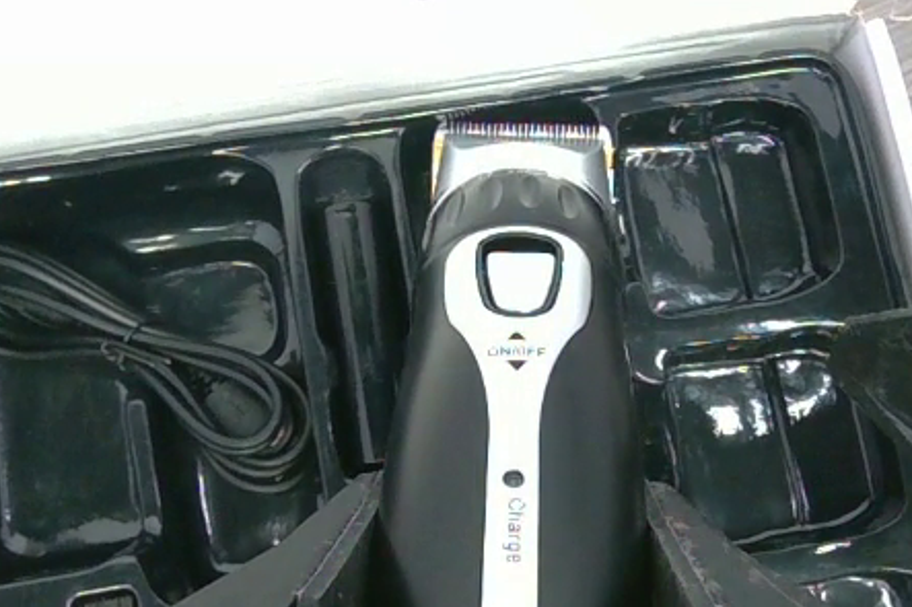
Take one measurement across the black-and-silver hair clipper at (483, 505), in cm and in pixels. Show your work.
True size: about 3.4 cm
Opposite edges: (383, 505), (641, 505)
Apparent size = 641 - 383 = 258 px
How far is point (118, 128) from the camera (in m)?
0.216
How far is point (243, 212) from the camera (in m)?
0.235
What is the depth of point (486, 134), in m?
0.175
